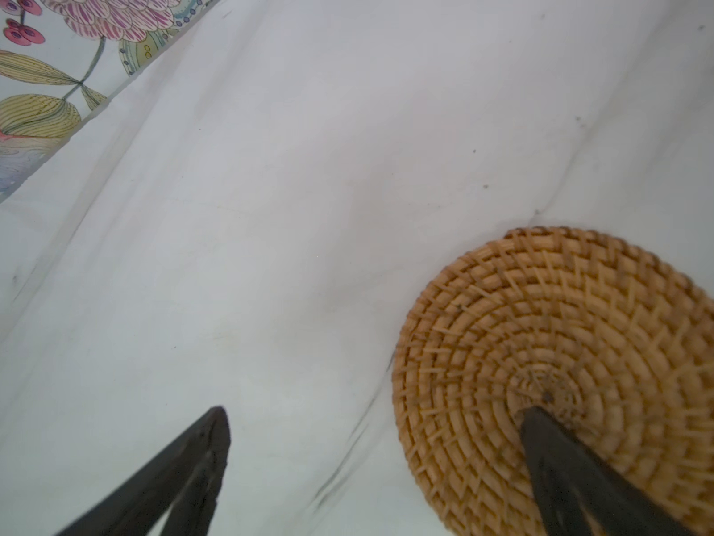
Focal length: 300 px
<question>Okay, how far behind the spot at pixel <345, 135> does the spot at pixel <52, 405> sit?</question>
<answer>7.5 cm</answer>
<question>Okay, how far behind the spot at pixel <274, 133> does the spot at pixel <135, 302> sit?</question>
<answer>3.3 cm</answer>
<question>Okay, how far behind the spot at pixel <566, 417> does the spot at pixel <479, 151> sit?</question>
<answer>2.1 cm</answer>
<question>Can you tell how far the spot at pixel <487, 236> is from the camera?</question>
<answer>11.1 cm</answer>
